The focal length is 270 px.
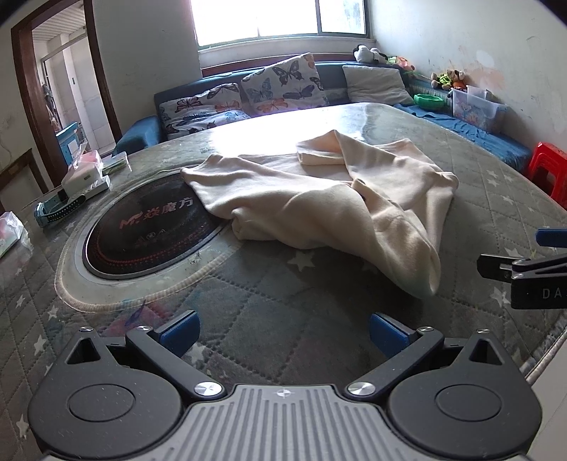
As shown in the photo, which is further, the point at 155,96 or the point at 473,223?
the point at 155,96

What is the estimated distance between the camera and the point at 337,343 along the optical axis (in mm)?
167

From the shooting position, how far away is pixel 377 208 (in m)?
0.19

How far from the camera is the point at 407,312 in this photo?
0.18 m

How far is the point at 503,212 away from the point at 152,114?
2227 millimetres

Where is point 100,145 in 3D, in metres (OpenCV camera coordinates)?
(-2.959, -1.668, 3.197)

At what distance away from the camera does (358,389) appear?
0.06 metres

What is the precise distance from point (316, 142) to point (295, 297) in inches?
10.48

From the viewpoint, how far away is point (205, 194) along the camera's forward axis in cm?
32.8

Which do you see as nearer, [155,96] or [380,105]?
[380,105]

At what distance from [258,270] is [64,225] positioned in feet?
1.28

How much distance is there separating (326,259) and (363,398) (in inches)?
6.57

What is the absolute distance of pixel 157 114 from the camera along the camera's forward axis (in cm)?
167.3

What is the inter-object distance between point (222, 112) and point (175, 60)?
665 millimetres

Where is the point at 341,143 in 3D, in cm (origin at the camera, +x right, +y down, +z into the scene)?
(7.7, -14.5, 33.5)

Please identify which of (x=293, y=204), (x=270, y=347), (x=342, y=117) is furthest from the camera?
(x=342, y=117)

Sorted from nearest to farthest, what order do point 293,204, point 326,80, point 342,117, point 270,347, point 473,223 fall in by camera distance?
point 270,347 → point 293,204 → point 473,223 → point 342,117 → point 326,80

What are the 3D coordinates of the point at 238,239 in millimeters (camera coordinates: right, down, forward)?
(-45, -10, 252)

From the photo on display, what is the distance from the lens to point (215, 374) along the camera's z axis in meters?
0.16

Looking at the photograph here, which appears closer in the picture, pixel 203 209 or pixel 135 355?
pixel 135 355

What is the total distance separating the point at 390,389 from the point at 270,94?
80.70 inches

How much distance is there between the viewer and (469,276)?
0.628 feet

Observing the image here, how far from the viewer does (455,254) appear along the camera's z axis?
0.693 feet
